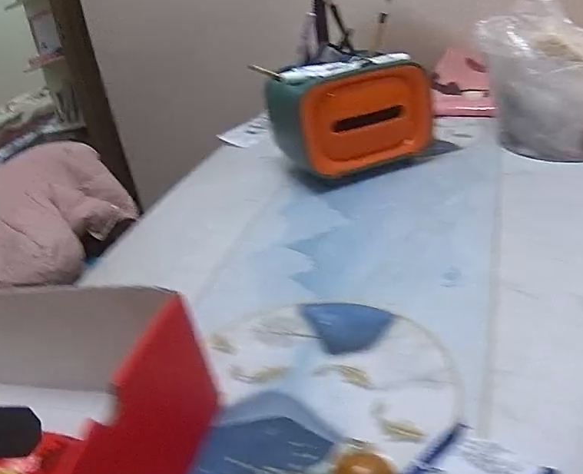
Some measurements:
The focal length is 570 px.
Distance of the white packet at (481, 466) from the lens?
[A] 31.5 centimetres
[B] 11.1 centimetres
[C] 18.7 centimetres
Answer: [A]
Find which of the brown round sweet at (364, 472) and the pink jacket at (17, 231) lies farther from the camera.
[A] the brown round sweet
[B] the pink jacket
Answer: [B]
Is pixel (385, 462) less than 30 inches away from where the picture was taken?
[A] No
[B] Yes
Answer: [B]
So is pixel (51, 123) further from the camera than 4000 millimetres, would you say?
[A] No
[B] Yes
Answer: [A]
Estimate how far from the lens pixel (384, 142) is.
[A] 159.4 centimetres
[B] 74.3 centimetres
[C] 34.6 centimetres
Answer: [B]
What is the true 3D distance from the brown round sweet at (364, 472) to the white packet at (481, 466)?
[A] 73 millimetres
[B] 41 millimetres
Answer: [A]
